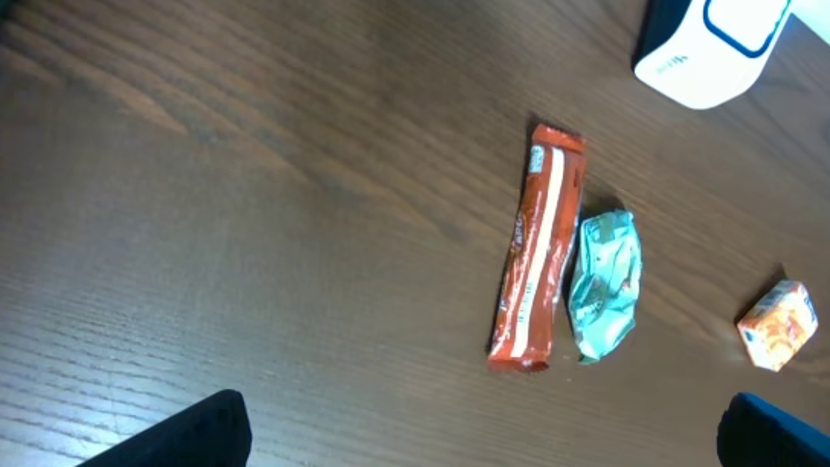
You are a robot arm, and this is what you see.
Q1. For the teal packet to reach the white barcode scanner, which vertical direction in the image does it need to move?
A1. up

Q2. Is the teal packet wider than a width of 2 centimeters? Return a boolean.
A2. True

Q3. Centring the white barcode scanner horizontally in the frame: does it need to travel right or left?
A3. left

